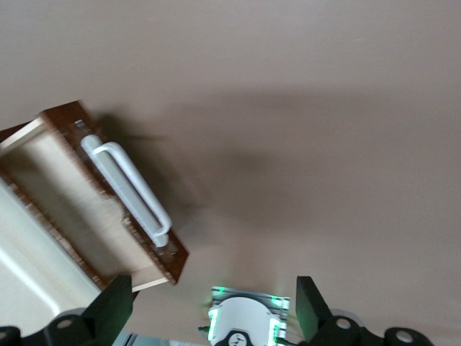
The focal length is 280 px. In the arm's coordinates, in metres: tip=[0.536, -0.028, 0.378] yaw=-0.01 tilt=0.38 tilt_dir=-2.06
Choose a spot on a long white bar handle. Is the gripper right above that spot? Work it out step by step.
Long white bar handle: at (130, 191)
Going straight down, the gripper lands at: (261, 106)
Error right in the picture ~ -0.182 m
Error up in the picture ~ -0.095 m
Picture right, in the arm's axes = (cos(yaw), sin(yaw)) = (cos(-0.01), sin(-0.01)) = (1.000, -0.010)
Picture up, in the arm's axes = (-sin(yaw), cos(yaw)) = (0.010, 1.000)
Move = error right * picture right + error up * picture up = -0.182 * (1.000, -0.010) + (-0.095) * (0.010, 1.000) = (-0.183, -0.093) m
Target = tip + move = (0.536, -0.028) + (-0.183, -0.093) = (0.353, -0.121) m
Distance to move = sqrt((-0.183)**2 + (-0.093)**2) = 0.205 m
Lined up (within 0.02 m)? 0.205 >= 0.02, so no
